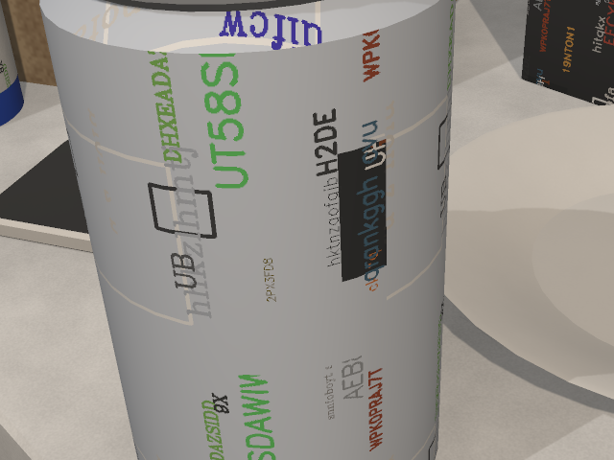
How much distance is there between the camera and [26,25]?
1.484 feet

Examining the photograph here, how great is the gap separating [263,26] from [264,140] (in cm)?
1.9

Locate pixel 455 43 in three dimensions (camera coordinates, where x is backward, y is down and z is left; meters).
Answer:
(-0.487, -0.099, -0.079)

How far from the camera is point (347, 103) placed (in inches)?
6.13

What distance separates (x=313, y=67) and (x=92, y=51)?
3.8cm

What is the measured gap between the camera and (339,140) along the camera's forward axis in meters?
0.159

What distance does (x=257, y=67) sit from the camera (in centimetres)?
14.8

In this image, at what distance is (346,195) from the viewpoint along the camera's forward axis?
16.5 cm

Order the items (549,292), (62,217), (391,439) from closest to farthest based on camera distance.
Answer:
(391,439), (549,292), (62,217)

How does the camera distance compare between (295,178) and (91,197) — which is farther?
(91,197)

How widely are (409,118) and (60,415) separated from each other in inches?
6.04

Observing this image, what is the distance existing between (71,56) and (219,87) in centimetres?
3.0

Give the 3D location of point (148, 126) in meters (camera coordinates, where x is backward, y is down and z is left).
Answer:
(-0.157, -0.018, 0.027)

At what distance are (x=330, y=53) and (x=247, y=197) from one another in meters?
0.030

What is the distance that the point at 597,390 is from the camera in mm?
234

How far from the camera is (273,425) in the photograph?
19.2cm

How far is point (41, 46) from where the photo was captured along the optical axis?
456mm

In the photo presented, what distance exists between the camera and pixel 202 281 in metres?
0.173

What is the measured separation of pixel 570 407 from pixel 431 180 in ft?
0.360

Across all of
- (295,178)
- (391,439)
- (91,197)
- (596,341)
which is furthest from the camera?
(596,341)

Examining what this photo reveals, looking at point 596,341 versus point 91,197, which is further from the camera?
point 596,341

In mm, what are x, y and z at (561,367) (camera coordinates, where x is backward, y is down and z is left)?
(-243, 36, -67)
